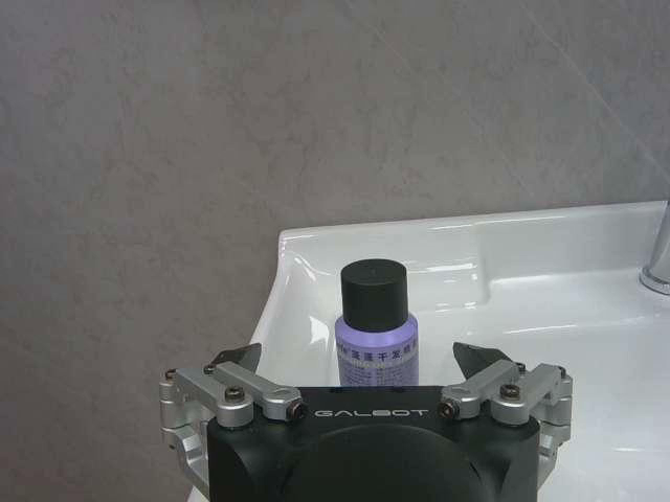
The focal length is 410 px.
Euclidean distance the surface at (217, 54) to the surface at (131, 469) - 597 mm
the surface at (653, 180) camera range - 438 mm
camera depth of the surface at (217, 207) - 460 mm
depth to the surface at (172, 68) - 407 mm
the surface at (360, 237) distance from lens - 445 mm
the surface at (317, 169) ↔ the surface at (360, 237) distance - 86 mm
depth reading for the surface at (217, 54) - 401 mm
